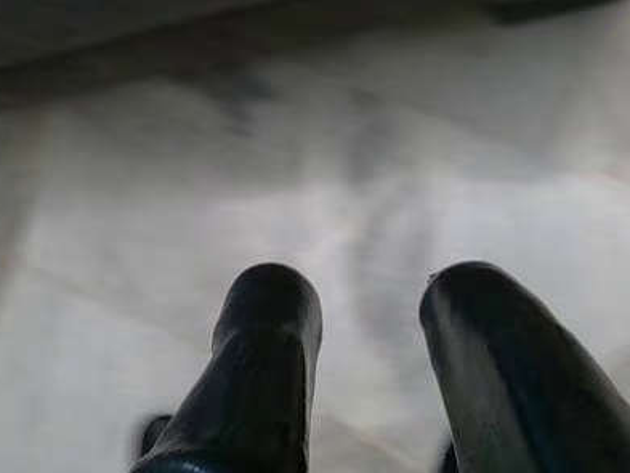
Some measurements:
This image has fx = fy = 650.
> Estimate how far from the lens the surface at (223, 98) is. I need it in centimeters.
77.0 cm
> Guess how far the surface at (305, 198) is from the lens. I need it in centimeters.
69.3 cm
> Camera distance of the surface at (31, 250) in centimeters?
76.7 cm
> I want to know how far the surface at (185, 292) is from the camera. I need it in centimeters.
70.9 cm
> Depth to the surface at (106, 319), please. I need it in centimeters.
72.3 cm
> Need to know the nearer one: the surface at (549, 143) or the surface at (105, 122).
The surface at (549, 143)
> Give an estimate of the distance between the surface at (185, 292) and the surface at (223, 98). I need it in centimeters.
23.8 cm
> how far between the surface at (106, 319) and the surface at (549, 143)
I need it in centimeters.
50.7 cm
